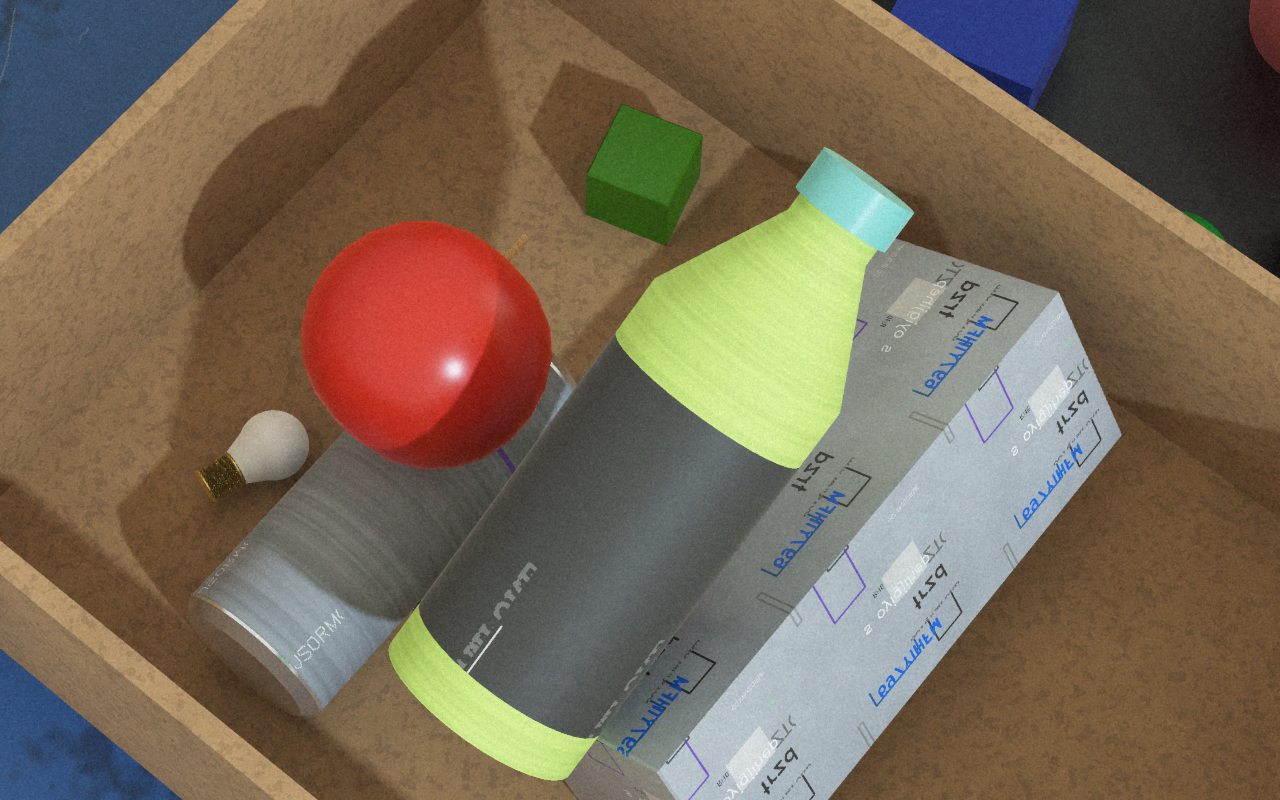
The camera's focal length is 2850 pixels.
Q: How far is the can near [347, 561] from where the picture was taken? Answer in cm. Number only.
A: 86
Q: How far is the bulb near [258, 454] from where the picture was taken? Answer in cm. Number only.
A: 90
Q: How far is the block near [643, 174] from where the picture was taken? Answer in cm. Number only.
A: 94
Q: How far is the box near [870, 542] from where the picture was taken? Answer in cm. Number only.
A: 82
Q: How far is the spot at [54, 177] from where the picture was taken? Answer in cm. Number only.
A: 97
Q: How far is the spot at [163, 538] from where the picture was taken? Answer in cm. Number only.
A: 91
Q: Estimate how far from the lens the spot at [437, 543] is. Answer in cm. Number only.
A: 87
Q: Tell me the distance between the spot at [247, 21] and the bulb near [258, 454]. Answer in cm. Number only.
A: 14
